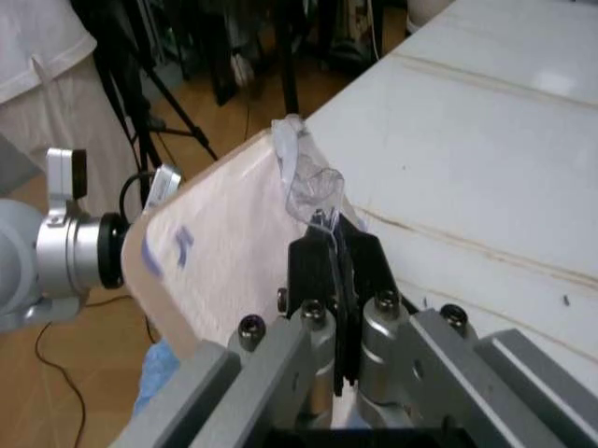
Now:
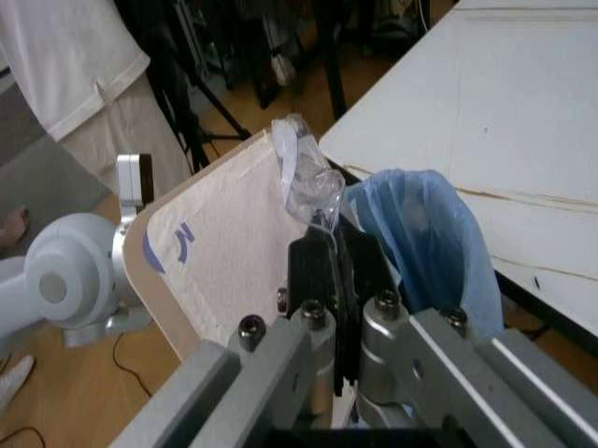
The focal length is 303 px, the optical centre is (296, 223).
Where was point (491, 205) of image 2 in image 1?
[400, 234]
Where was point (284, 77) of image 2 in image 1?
[242, 77]
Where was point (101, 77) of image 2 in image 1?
[38, 54]
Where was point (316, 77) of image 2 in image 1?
[273, 83]
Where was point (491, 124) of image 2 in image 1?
[409, 163]
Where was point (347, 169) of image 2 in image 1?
hidden
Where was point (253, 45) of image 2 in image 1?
[213, 40]
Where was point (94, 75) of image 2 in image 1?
[30, 50]
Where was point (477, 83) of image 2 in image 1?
[403, 124]
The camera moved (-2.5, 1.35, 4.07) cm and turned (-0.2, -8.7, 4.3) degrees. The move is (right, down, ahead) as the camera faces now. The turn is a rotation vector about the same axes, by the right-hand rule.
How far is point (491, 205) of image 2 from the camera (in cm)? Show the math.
Same point in image 1: (400, 234)
Lens distortion: small
Without the rotation = (400, 234) rotated by (0.2, 8.7, -4.3) degrees = (455, 223)
Parallax in x = 455 − 491 = -36 px
Pixels from centre = 455 − 296 = 159 px
Depth = (focal length × move right − pixels from centre × move ahead) ÷ parallax = (303 × (-2.5) − 159 × 4.07) ÷ (-36) = (-757.5 − 647.13) ÷ (-36) = -1404.63 ÷ (-36) = 39.0 cm
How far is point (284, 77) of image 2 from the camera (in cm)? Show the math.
Same point in image 1: (242, 77)
Lens distortion: small, but non-square pixels can throw off triangulation
Estimated depth ≈ 218.8 cm
